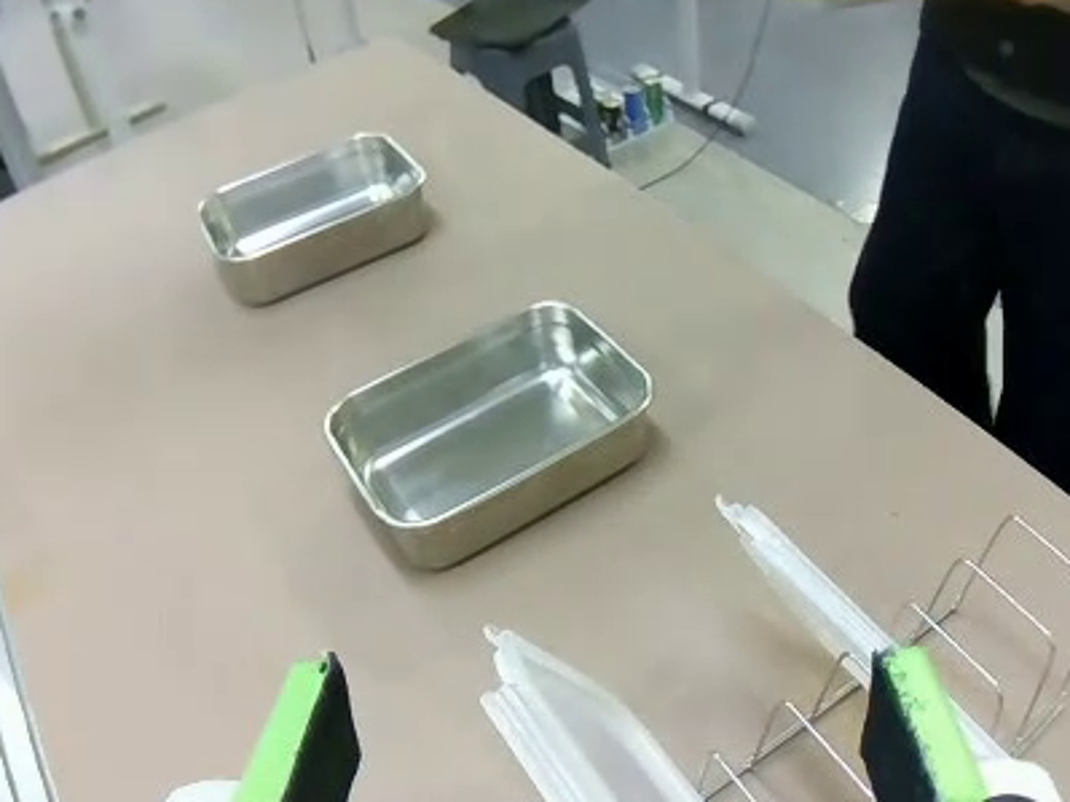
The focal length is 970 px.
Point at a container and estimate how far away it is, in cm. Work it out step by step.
Position in the image: (497, 430)
Opposite edges: (364, 500), (627, 354)
Size in pixels = √((627 - 364)² + (500 - 354)²) = 301 px
Real size ≈ 19.2 cm
Distance = focal length · real size / size in pixels = 970 · 19.2 / 301 = 61.9 cm
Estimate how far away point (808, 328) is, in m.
0.683
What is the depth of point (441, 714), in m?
0.495
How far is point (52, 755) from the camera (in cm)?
49.4
